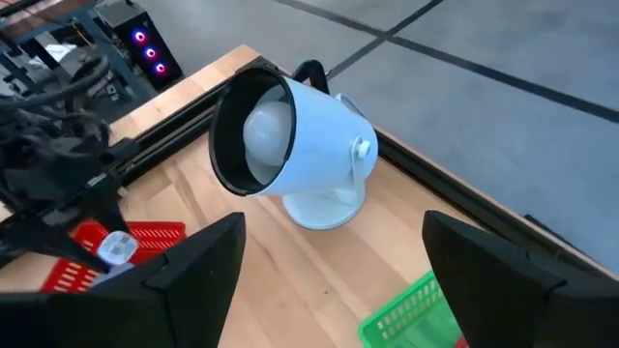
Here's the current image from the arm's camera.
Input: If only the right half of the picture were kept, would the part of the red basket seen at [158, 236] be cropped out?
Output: yes
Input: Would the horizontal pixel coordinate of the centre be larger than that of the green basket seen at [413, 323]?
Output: no
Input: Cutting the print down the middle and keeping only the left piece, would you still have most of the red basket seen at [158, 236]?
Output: yes
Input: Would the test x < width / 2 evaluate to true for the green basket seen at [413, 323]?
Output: no
